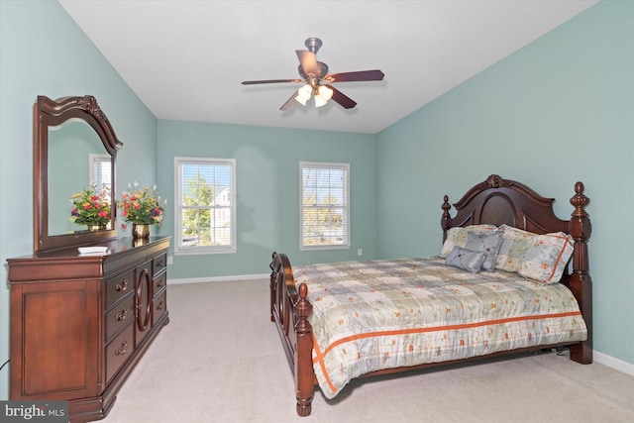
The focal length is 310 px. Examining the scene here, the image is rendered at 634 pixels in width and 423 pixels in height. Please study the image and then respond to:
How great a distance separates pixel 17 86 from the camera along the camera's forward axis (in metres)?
1.93

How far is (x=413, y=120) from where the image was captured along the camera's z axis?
5059mm

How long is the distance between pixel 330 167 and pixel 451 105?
2585mm

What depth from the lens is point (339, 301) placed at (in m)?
2.06

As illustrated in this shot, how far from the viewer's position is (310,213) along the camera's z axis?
6.06 meters

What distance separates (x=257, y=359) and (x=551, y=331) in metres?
2.36

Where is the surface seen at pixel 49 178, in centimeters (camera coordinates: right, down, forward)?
(-188, -23, 215)

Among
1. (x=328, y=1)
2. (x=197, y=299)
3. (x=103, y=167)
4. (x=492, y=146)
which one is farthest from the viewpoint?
(x=197, y=299)

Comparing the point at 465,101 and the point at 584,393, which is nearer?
the point at 584,393

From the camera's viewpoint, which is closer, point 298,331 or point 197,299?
point 298,331

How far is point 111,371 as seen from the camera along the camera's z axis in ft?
6.73

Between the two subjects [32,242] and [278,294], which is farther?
[278,294]

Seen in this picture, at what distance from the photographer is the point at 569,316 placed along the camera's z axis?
2.40 metres

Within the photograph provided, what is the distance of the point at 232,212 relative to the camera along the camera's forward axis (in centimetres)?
562

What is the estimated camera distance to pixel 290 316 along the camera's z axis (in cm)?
236

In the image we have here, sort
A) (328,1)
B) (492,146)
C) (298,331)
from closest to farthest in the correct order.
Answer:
(298,331)
(328,1)
(492,146)

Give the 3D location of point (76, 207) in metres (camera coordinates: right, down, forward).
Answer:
(-1.93, -0.03, 2.47)

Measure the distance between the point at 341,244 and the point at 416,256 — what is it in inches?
67.7

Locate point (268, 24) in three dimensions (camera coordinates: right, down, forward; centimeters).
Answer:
(-42, -165, 270)

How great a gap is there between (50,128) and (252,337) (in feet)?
7.96

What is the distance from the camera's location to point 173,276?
536 cm

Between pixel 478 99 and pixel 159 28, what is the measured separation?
11.6ft

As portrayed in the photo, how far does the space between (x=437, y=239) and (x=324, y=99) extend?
9.10ft
